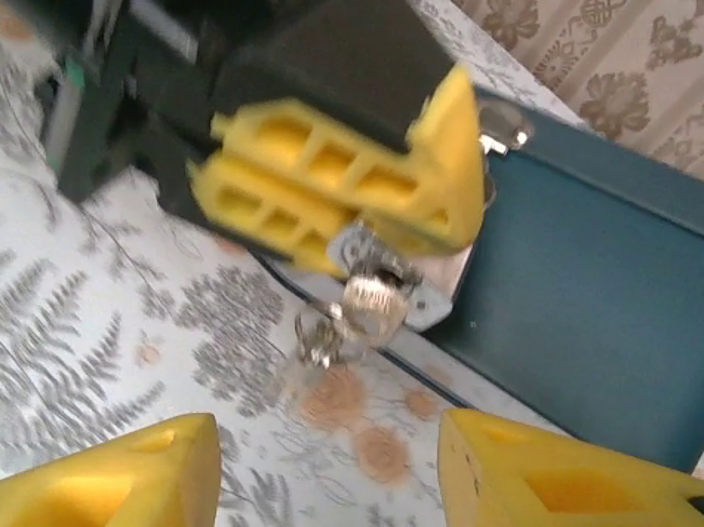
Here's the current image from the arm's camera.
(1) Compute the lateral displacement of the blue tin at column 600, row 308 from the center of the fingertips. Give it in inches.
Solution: right: 3 inches
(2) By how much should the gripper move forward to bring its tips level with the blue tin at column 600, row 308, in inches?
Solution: 2 inches
